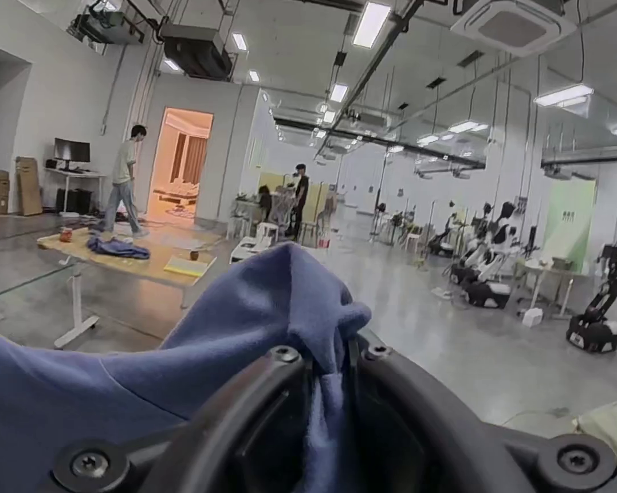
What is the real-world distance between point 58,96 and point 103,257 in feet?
15.835

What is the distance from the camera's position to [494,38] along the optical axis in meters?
2.644

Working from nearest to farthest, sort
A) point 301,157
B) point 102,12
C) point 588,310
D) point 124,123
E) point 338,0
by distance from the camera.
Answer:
point 588,310, point 338,0, point 102,12, point 124,123, point 301,157

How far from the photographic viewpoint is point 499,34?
254.6 cm

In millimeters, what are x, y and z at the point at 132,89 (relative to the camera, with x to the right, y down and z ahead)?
(-3553, -2918, 5317)

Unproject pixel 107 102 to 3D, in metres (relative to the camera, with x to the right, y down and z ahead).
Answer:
(-4.099, -2.663, 5.288)

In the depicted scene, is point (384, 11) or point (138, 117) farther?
point (138, 117)

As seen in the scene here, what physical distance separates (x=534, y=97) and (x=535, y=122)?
2.036ft

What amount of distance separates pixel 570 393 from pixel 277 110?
350.01 inches

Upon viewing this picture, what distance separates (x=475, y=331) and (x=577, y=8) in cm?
552.1

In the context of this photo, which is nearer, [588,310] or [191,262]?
[191,262]

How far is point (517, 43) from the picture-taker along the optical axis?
2576 mm

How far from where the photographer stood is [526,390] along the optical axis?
214.5 cm

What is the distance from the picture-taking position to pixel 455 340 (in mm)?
3153

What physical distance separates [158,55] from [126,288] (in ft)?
17.250

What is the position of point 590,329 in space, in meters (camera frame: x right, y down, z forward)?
(3.138, 1.116, 2.731)

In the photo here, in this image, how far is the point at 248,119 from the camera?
20.645ft

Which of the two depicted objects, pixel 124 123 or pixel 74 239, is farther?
pixel 124 123

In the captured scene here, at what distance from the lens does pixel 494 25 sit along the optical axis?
95.45 inches

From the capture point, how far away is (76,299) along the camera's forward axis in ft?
5.963

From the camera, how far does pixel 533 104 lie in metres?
5.666

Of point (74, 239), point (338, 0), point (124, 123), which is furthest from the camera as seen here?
point (124, 123)

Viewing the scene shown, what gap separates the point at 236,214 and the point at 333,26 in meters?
5.043
